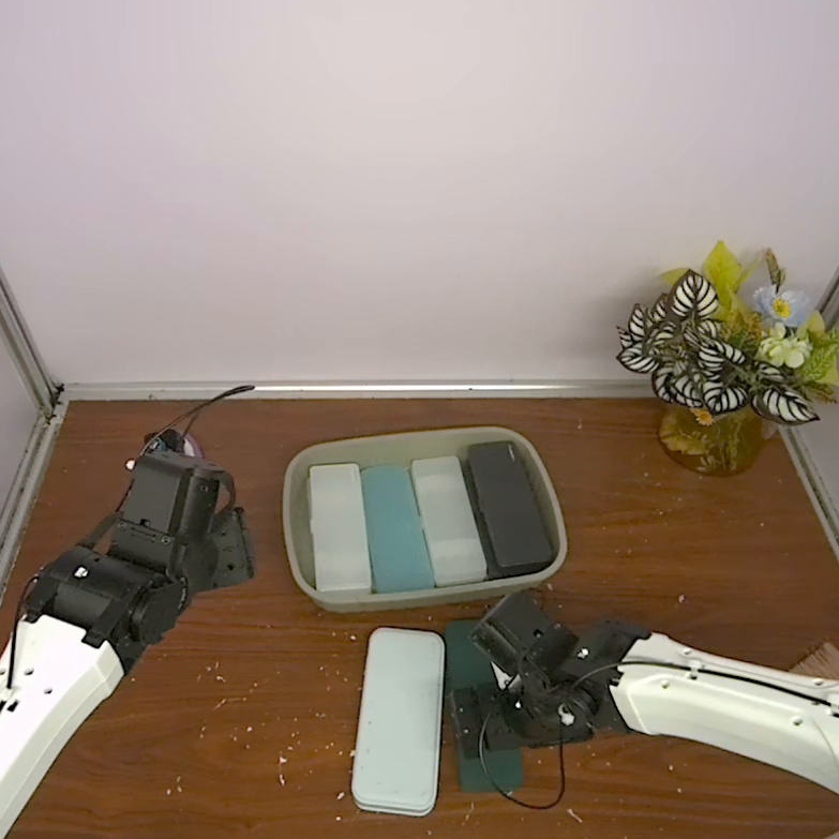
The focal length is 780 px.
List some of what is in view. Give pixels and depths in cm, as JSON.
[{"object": "grey-green plastic storage box", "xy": [446, 512], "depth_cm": 105.6}, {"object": "pale blue white pencil case", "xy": [402, 680], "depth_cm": 90.3}, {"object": "dark grey pencil case", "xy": [514, 532], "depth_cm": 101.0}, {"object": "teal ribbed pencil case", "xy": [398, 543], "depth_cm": 103.5}]
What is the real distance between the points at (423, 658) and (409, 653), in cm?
1.7
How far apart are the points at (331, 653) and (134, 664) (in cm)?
43.8
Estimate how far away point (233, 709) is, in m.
0.914
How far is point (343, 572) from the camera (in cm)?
96.5
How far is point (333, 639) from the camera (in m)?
0.964
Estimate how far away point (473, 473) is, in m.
1.075
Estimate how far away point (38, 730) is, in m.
0.453
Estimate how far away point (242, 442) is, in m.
1.161
